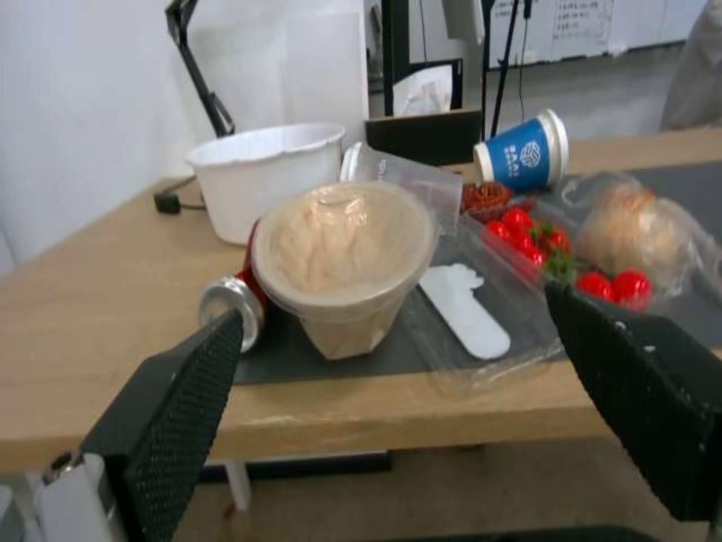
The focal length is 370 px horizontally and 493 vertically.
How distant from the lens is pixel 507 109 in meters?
2.76

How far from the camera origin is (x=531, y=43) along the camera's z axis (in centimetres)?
238.7

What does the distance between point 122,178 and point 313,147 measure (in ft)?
2.14

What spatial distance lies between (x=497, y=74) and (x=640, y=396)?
2.81 meters

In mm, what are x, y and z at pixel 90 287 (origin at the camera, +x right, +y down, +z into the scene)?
(-317, 7, 425)

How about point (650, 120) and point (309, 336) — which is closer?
point (309, 336)

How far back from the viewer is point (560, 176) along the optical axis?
53.1 centimetres

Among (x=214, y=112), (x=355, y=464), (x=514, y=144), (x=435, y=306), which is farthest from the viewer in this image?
(x=355, y=464)

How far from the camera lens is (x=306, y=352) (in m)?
0.29

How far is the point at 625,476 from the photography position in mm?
1057

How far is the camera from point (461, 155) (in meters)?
0.73

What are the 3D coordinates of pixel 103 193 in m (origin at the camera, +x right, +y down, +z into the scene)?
(-0.615, -0.155, 0.865)

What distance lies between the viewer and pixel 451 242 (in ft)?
1.33

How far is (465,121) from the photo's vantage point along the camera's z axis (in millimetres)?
706

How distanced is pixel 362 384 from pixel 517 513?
94.8cm

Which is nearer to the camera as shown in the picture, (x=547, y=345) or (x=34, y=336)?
(x=547, y=345)

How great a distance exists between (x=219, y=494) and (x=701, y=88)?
7.452 ft

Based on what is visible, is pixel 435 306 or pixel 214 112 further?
pixel 214 112

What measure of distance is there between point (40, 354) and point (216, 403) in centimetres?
33.3

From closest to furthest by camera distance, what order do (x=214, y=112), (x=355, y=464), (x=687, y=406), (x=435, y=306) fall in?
(x=687, y=406) < (x=435, y=306) < (x=214, y=112) < (x=355, y=464)

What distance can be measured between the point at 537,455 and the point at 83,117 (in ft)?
4.54

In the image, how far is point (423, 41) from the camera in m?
2.52

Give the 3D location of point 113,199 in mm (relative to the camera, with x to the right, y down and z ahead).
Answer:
(-594, -145, 869)
